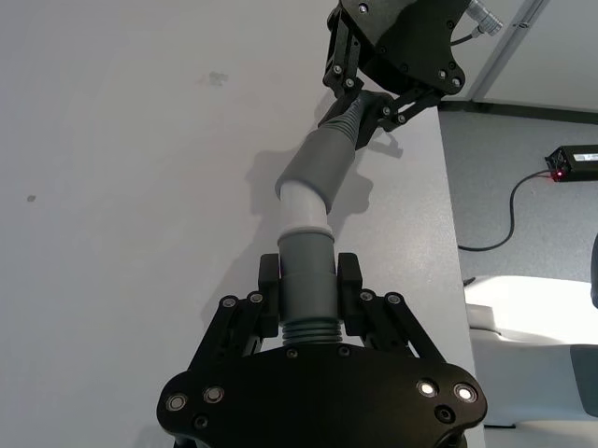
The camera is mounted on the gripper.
Weighing pixel (175, 295) against pixel (530, 258) for camera distance, the nearer is pixel (175, 295).
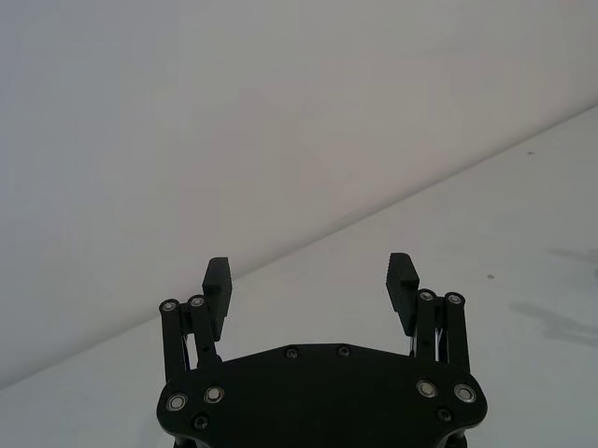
Weighing pixel (330, 430) against pixel (474, 315) for camera distance, the nearer is pixel (330, 430).
